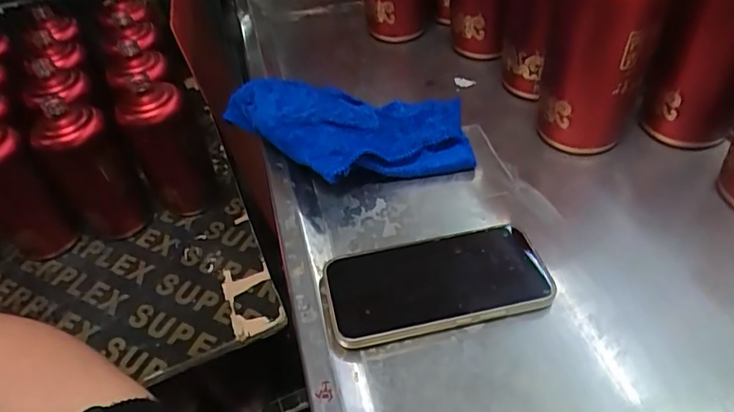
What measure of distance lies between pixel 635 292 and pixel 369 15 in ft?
1.453

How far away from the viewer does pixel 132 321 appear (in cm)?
56.8

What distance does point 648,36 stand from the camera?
15.58 inches

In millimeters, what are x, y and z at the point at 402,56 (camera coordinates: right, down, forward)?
(46, -193, 672)

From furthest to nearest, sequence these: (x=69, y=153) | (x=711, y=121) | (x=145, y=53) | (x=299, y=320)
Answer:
(x=145, y=53) → (x=69, y=153) → (x=711, y=121) → (x=299, y=320)

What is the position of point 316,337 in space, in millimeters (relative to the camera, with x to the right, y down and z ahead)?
(-34, 89, 353)

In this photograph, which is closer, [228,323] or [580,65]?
[580,65]

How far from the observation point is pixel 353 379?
0.336 metres

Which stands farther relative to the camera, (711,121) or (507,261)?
(711,121)

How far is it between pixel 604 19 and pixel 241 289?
1.455ft

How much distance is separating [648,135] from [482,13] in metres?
0.220

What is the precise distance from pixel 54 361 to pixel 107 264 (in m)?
0.368

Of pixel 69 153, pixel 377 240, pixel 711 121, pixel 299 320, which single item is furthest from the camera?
pixel 69 153

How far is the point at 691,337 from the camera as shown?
13.74 inches

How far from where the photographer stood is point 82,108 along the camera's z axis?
55.6 cm

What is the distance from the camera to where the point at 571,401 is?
31.8 centimetres

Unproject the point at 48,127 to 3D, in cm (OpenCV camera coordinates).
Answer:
(-33.3, -8.2, 54.2)

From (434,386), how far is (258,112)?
286 mm

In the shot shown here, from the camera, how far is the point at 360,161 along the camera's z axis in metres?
0.435

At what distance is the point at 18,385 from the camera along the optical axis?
26.8cm

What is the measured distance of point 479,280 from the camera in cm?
37.1

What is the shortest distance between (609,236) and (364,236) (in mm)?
197
